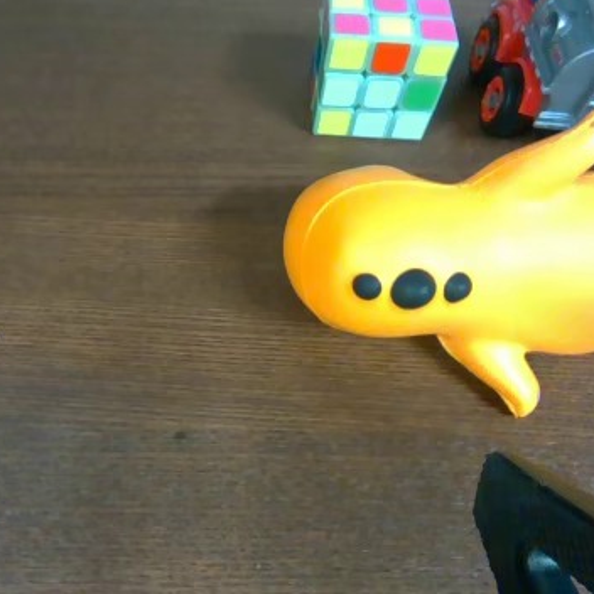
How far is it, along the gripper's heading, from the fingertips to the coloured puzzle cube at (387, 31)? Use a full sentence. The approach-axis offset between the TCP and the coloured puzzle cube at (387, 31) is 19.4 cm.
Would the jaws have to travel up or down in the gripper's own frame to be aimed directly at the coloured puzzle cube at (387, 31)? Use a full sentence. To aim directly at the coloured puzzle cube at (387, 31), the end effector must shift, in its own frame, up.
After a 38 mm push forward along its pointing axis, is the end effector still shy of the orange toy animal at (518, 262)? Yes
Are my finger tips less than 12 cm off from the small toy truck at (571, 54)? No
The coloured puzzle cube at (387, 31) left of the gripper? No
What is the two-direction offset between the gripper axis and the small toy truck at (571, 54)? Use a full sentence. To center the small toy truck at (571, 54) on the tool axis, the gripper moves 14.7 cm to the right and 6.1 cm up.
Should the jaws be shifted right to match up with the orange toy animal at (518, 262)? Yes
